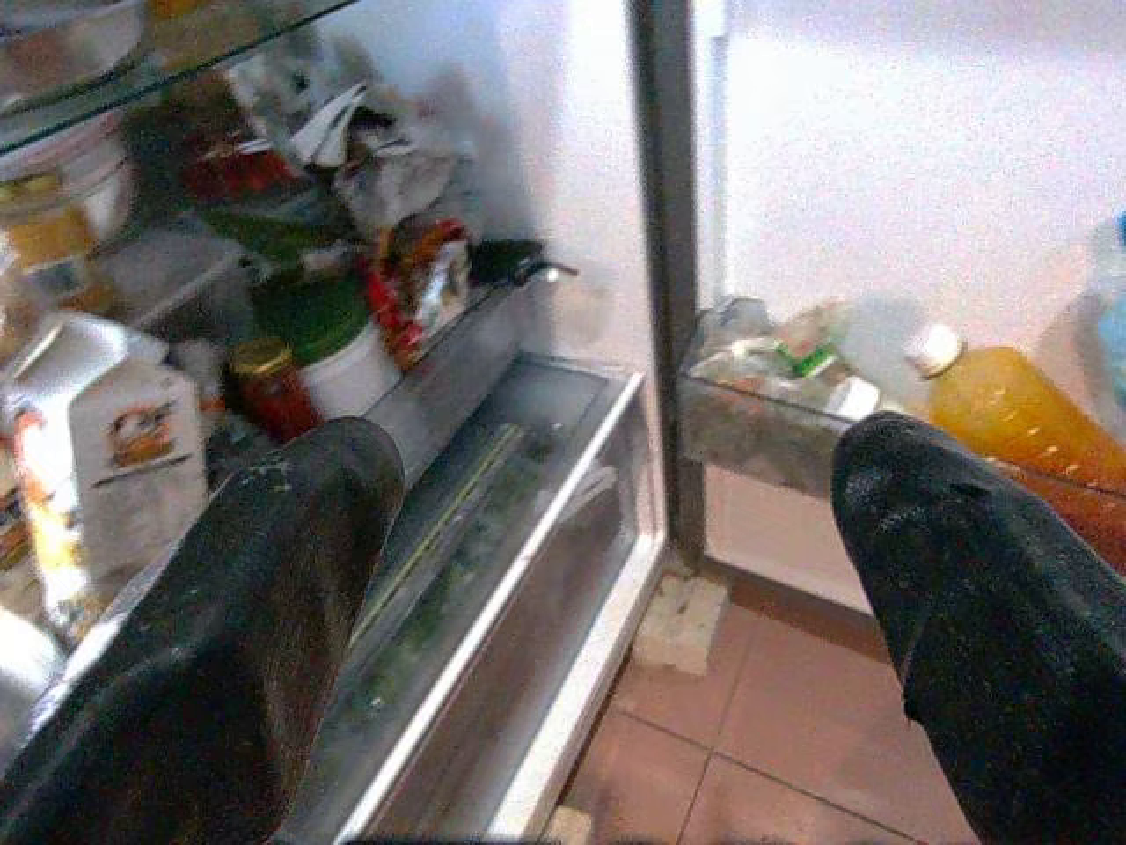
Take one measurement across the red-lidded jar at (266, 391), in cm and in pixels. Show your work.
True size ≈ 3.8 cm
Opposite edges: (245, 401), (298, 377)
Size in pixels = √((298 - 245)² + (401 - 377)²) = 58 px
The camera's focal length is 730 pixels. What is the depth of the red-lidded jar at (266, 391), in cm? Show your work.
Distance from the camera = focal length × true size / size in pixels = 730 × 3.8 / 58 = 47.8 cm
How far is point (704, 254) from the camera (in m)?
0.585
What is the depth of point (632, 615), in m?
0.864
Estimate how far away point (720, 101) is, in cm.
50.5
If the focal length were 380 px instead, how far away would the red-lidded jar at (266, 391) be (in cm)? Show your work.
Distance from the camera = focal length × true size / size in pixels = 380 × 3.8 / 58 = 24.9 cm
